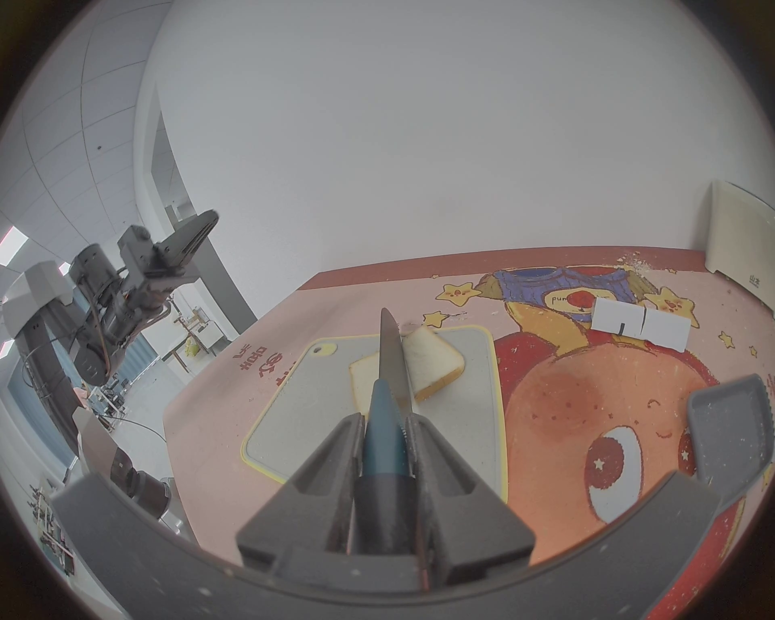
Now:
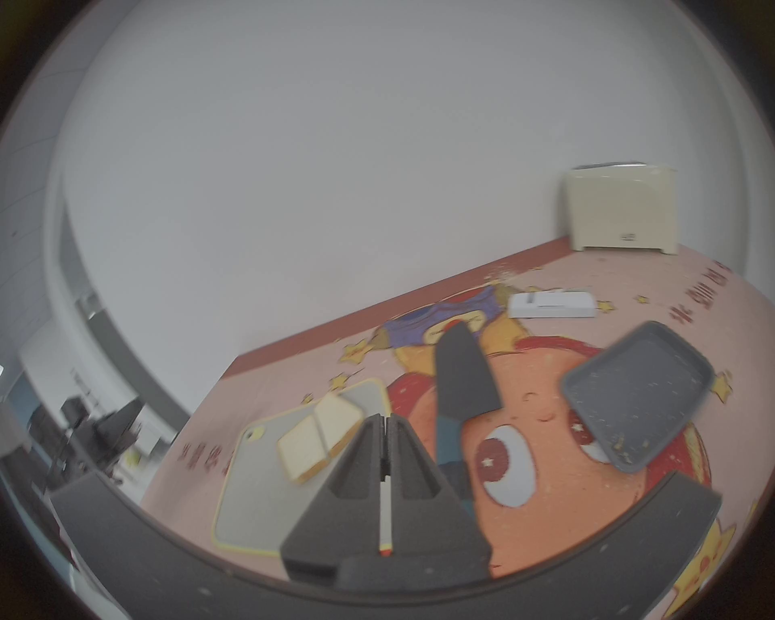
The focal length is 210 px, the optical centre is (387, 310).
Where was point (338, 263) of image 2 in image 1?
[455, 194]
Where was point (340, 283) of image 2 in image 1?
[451, 218]
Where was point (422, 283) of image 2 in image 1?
[544, 241]
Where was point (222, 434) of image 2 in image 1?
[288, 342]
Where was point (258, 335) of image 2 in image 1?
[345, 256]
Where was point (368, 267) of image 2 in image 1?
[489, 206]
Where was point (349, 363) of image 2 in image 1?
[448, 303]
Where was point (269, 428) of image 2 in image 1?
[343, 348]
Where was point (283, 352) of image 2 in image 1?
[370, 277]
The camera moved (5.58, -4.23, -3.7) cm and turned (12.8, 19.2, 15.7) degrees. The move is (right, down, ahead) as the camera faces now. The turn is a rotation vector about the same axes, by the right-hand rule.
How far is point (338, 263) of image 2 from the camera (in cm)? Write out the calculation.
In image 1: (455, 194)
Lens distortion: too large to triangulate
Estimated depth ≈ 46.8 cm
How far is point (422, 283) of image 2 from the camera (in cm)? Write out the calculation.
In image 1: (544, 241)
Lens distortion: too large to triangulate
Estimated depth ≈ 46.3 cm
